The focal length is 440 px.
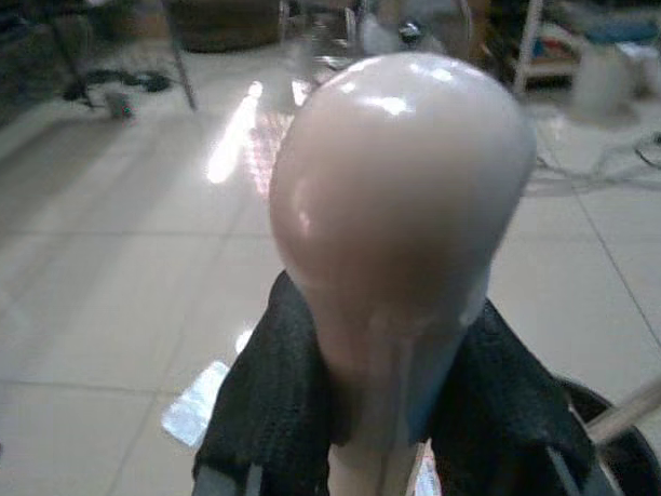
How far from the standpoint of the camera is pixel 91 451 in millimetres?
800

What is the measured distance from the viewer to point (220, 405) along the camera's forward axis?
0.210 feet

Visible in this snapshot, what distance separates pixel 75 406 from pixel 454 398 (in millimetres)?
998

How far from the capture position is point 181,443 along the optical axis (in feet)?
2.615

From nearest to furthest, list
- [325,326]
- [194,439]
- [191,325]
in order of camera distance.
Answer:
[325,326] → [194,439] → [191,325]

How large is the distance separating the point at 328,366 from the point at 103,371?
39.73 inches

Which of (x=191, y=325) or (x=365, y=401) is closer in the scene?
(x=365, y=401)

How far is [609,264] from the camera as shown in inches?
40.34

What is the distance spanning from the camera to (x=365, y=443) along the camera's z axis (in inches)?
2.91

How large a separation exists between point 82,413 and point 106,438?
0.083 metres

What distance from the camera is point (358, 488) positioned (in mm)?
91

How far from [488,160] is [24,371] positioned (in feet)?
3.741

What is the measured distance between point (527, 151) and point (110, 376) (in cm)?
101.2

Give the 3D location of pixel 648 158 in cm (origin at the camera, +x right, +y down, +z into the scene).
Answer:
(96.5, -27.2, 132.2)

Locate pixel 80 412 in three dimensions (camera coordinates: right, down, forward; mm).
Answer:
(-488, 320, 856)

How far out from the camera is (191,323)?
99.5cm

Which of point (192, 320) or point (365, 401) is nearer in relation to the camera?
point (365, 401)

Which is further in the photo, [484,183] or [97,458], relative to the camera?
[97,458]

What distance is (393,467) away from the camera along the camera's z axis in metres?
0.082

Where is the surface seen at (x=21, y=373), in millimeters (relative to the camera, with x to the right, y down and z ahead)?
(-657, 266, 933)

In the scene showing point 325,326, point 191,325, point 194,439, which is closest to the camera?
point 325,326

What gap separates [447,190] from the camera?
5.8 centimetres

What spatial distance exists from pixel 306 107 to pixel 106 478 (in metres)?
0.901
